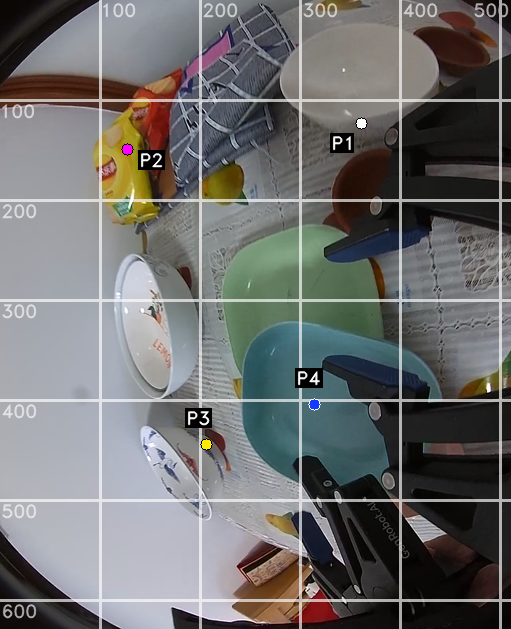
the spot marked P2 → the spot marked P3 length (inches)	17.9
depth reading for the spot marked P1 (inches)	4.2
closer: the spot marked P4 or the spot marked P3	spot marked P4
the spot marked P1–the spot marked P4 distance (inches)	7.8
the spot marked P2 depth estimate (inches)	9.7
